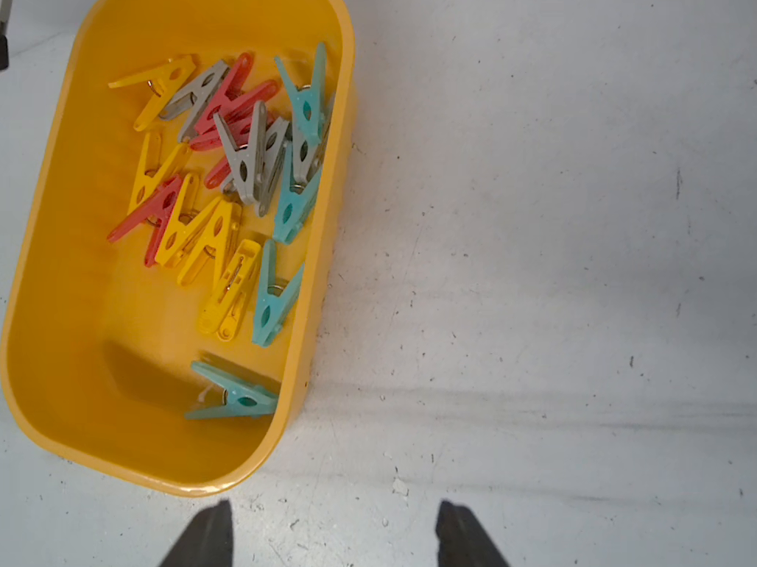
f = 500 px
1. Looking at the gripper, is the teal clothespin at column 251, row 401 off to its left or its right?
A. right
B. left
B
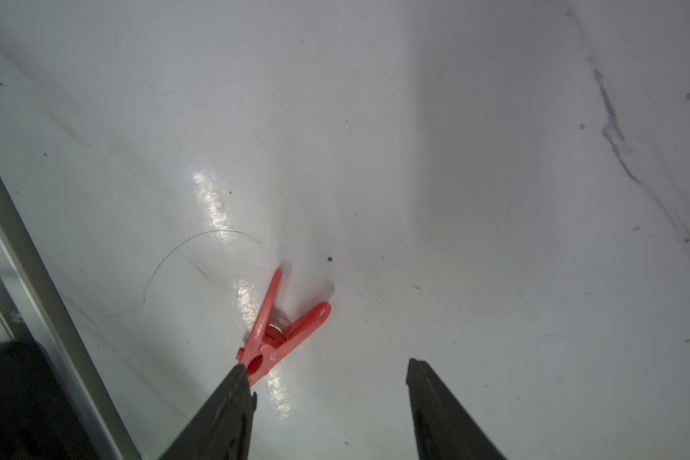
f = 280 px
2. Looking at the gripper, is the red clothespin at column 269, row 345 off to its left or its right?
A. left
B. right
A
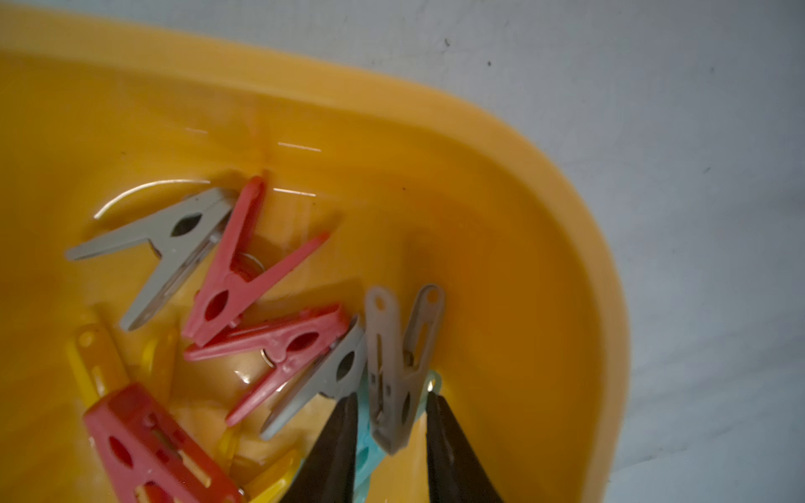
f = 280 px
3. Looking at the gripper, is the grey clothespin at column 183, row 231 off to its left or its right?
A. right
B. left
B
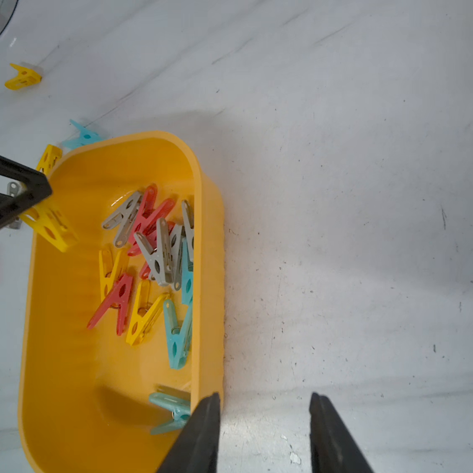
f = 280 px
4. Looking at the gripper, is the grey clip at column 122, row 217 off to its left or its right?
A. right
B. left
B
